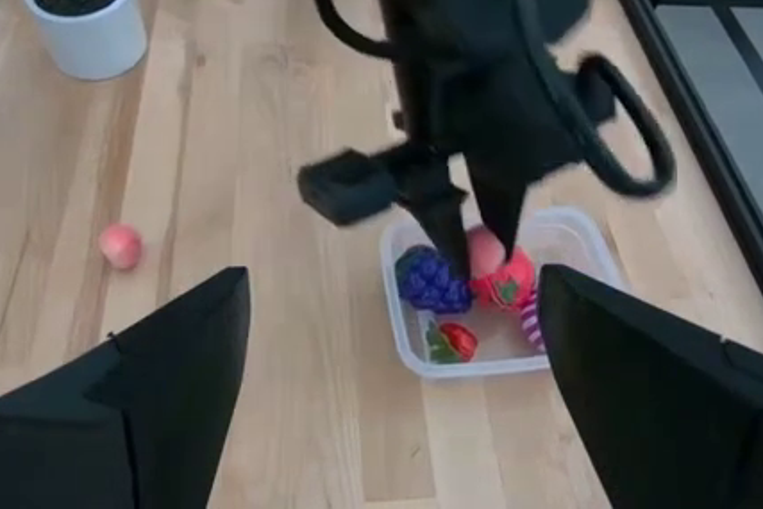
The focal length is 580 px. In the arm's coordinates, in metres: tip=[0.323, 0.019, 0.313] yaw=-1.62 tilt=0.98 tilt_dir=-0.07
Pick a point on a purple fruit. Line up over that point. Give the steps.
Purple fruit: pixel (431, 288)
Going straight down, the gripper lands at: (331, 507)
Error right in the picture ~ 0.069 m
Error up in the picture ~ 0.139 m
Picture right, in the arm's axes = (cos(yaw), sin(yaw)) = (cos(-1.62), sin(-1.62)) = (-0.049, -0.999)
Picture up, in the arm's axes = (-sin(yaw), cos(yaw)) = (0.999, -0.049)
Move = error right * picture right + error up * picture up = 0.069 * (-0.049, -0.999) + 0.139 * (0.999, -0.049) = (0.135, -0.076) m
Goal = tip + move = (0.323, 0.019) + (0.135, -0.076) = (0.458, -0.057) m
Length of the move = sqrt(0.135**2 + (-0.076)**2) = 0.155 m
Lined up to begin with (within 0.02 m)? 0.155 >= 0.02, so no
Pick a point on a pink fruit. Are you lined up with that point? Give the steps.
Pink fruit: pixel (122, 243)
Going straight down, the gripper lands at: (331, 507)
Error right in the picture ~ -0.164 m
Error up in the picture ~ 0.173 m
Picture right, in the arm's axes = (cos(yaw), sin(yaw)) = (cos(-1.62), sin(-1.62)) = (-0.049, -0.999)
Picture up, in the arm's axes = (-sin(yaw), cos(yaw)) = (0.999, -0.049)
Move = error right * picture right + error up * picture up = -0.164 * (-0.049, -0.999) + 0.173 * (0.999, -0.049) = (0.181, 0.155) m
Goal = tip + move = (0.323, 0.019) + (0.181, 0.155) = (0.504, 0.174) m
Length of the move = sqrt(0.181**2 + 0.155**2) = 0.238 m
Lined up (within 0.02 m)? 0.238 >= 0.02, so no
